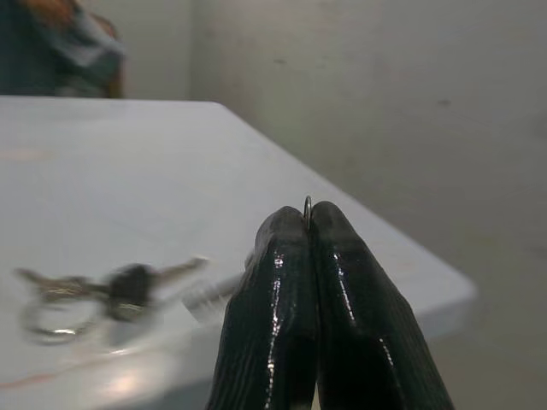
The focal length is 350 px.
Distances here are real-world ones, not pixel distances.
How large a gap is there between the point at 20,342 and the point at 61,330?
0.064ft

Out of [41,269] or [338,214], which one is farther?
[41,269]

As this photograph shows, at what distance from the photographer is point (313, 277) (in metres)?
0.070

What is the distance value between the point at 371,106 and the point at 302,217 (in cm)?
75.8

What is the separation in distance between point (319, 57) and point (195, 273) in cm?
75.5

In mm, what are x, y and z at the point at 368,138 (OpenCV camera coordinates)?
(219, -139, 799)

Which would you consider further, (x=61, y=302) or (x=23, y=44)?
(x=23, y=44)

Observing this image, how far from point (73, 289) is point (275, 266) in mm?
215

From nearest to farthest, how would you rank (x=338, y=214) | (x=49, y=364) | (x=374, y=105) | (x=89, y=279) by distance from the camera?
(x=338, y=214) < (x=49, y=364) < (x=89, y=279) < (x=374, y=105)

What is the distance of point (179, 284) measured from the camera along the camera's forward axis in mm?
247

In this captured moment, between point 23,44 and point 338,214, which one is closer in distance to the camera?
point 338,214

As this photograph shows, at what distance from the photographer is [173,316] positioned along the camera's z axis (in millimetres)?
222

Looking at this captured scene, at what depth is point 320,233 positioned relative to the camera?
7.9 cm

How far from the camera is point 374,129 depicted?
2.591ft

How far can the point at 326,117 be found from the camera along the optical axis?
34.19 inches

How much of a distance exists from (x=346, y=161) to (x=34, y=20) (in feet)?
2.684

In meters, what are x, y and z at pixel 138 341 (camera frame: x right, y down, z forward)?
(-0.079, 0.084, 0.203)

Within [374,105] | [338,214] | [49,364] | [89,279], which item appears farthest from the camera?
[374,105]

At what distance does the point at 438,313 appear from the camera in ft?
0.833

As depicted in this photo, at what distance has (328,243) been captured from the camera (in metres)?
0.074

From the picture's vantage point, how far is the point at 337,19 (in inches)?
32.24

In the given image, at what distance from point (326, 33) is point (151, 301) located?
2.628 ft

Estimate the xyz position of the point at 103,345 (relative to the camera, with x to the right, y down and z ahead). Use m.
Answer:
(-0.097, 0.084, 0.198)
